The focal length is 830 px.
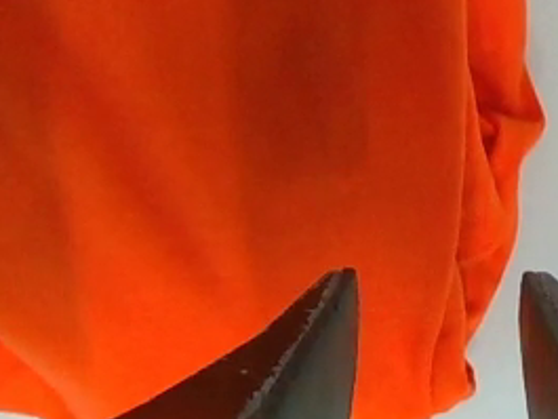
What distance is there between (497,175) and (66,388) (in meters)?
0.115

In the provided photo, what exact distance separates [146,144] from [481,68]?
7.6 cm

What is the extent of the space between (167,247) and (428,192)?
5.8 centimetres

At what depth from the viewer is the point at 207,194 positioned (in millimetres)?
183

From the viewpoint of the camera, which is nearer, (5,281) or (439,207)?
(439,207)

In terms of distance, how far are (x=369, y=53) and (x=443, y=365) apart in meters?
0.085

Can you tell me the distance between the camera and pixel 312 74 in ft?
0.554

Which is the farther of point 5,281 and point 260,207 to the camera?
point 5,281

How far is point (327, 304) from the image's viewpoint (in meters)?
0.126

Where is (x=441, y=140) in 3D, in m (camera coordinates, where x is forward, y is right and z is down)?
(0.173, 0.034, -0.015)

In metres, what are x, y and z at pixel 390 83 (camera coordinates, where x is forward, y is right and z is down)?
(0.167, 0.022, -0.026)

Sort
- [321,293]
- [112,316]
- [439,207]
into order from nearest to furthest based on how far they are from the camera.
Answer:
1. [321,293]
2. [439,207]
3. [112,316]

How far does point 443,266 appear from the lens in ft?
0.607

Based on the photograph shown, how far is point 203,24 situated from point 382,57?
36 mm

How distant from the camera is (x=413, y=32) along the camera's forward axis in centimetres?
16.3

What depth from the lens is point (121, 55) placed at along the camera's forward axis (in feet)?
0.581

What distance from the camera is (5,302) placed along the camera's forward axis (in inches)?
8.09

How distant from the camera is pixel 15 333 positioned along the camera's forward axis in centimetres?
20.9

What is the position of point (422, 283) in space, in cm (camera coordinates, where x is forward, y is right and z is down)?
(18.7, 3.2, 1.6)

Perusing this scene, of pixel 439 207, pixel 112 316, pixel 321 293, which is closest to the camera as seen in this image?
pixel 321 293

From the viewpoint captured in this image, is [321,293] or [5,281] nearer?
[321,293]

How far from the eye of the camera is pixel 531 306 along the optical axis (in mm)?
133

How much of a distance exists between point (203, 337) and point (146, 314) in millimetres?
14
